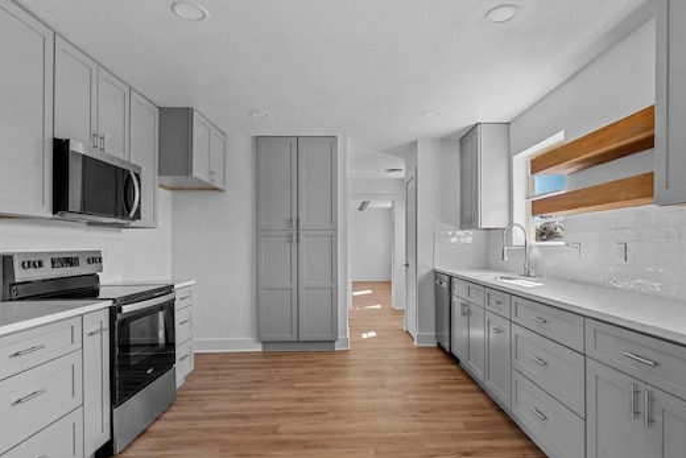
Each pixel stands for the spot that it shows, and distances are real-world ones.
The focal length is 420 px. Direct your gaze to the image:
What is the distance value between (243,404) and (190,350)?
2.79ft

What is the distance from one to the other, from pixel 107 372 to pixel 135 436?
1.74 feet

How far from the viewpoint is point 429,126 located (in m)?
4.34

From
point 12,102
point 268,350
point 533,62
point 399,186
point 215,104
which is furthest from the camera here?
point 399,186

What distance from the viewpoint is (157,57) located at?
9.19ft

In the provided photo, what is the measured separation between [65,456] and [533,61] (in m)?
3.49

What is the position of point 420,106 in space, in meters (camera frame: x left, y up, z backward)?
(-0.68, 1.08, -3.71)

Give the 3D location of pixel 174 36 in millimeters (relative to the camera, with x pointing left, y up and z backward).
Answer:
(978, 1122, -2516)

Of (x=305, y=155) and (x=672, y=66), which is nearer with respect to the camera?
(x=672, y=66)

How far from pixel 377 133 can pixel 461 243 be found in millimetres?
1605

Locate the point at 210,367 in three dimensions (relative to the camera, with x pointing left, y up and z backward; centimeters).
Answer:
(130, -136, -414)

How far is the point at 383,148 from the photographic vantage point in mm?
5417

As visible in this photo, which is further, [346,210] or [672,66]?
[346,210]

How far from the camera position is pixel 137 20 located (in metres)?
2.35

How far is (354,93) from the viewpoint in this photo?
341cm

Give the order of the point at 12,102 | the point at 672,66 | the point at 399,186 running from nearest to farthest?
1. the point at 672,66
2. the point at 12,102
3. the point at 399,186

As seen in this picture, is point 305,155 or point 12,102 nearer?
point 12,102

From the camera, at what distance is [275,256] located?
4.74m

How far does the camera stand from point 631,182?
223 centimetres

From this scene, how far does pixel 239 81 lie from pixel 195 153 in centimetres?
100

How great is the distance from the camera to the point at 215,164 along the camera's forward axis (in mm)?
4403

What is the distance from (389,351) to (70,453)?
3.17 metres

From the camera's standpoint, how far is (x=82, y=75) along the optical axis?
2.71m
